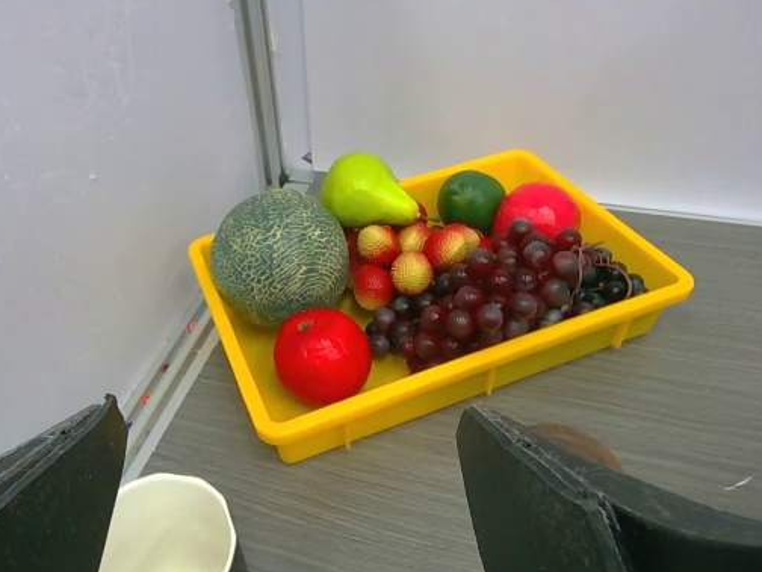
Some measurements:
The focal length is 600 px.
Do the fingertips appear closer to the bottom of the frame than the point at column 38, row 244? Yes.
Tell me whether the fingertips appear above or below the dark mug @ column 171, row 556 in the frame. The fingertips appear above the dark mug @ column 171, row 556 in the frame.
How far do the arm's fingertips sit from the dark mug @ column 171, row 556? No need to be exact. I'd put it at 26 cm.
